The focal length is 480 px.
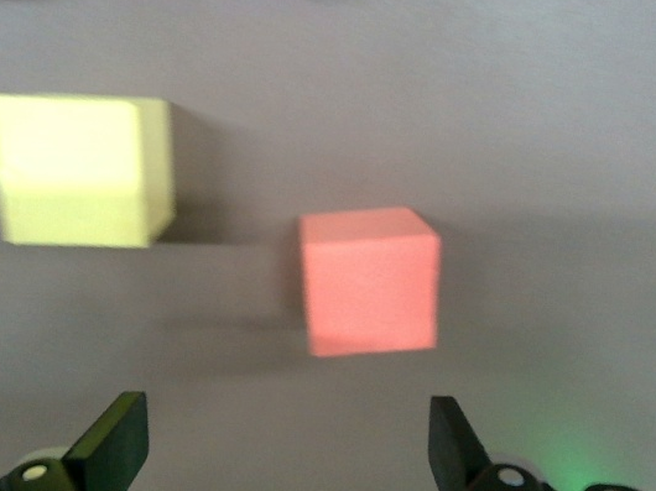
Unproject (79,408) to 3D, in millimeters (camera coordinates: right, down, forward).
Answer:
(-156, 102, 297)

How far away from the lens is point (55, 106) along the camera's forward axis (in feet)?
0.627

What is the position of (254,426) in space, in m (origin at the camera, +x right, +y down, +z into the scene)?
(-0.048, 0.117, 0.311)

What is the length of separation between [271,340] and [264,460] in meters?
0.089

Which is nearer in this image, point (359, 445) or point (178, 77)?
point (178, 77)

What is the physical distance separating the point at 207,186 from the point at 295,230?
5.5cm

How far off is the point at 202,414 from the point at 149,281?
9.5cm

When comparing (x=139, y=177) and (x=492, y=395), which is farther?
(x=492, y=395)

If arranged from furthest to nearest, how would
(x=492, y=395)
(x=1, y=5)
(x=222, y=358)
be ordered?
(x=492, y=395)
(x=222, y=358)
(x=1, y=5)

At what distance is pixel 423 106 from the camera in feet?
0.861

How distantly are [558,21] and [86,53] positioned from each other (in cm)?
24.9

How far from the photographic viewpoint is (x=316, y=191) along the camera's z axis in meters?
0.271

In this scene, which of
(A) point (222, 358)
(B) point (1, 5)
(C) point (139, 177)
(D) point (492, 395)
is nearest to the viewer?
(C) point (139, 177)

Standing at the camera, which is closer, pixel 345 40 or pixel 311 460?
pixel 345 40

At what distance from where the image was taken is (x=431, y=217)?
282mm

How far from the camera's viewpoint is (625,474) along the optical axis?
35.1 centimetres

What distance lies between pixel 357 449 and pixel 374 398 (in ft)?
0.131

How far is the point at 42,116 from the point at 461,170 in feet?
0.689

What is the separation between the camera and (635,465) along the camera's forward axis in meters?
0.350

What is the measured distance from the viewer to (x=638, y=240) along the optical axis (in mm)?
298

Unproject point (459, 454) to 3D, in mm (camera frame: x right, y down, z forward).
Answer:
(32, 51, 117)

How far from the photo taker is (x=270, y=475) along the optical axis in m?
0.324

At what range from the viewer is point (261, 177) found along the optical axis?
266mm
